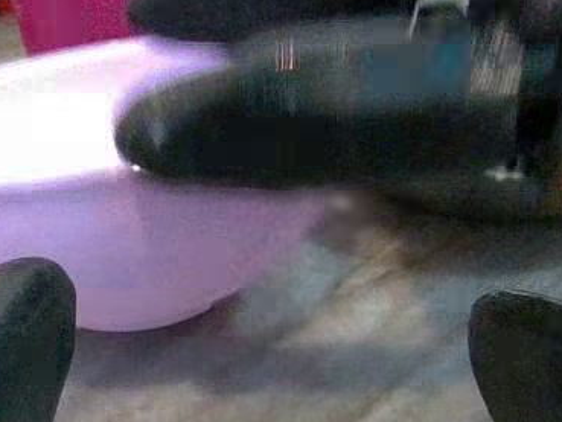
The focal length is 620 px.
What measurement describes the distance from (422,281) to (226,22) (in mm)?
102

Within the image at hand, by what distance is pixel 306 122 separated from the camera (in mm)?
95

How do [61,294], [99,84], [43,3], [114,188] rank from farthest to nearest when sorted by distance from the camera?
[43,3] > [99,84] > [114,188] > [61,294]

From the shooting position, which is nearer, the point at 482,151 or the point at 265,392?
the point at 482,151

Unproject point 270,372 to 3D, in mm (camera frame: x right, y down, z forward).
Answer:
(-3, 45, 169)

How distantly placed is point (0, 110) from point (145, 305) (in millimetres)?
100

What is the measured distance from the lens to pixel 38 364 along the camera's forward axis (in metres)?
0.079

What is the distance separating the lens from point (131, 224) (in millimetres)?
129

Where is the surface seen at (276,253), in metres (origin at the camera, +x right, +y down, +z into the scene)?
(-0.001, 0.011, 0.164)

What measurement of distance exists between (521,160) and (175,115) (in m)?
0.056

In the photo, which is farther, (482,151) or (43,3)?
(43,3)

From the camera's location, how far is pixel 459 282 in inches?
7.98

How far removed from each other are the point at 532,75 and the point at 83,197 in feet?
0.270

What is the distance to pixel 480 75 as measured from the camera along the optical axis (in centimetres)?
9.6

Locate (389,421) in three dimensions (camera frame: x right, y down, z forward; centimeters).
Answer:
(2.7, 5.3, 15.5)

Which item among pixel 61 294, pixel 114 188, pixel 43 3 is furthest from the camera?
pixel 43 3

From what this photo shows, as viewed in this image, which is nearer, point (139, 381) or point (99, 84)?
point (139, 381)

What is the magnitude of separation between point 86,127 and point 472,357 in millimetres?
168

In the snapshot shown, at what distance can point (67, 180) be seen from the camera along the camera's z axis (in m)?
0.118

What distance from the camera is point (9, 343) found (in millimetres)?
69

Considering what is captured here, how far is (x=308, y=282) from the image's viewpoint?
202mm

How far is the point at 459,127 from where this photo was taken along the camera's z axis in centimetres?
9.5

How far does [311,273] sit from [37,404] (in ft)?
0.442
